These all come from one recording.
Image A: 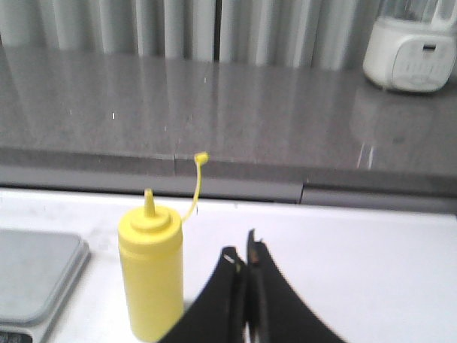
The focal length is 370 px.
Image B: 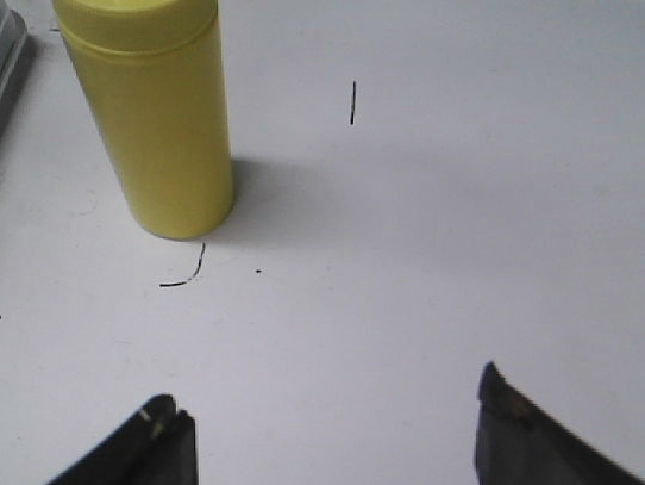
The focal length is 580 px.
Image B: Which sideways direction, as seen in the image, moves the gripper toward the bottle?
left

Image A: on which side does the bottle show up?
left

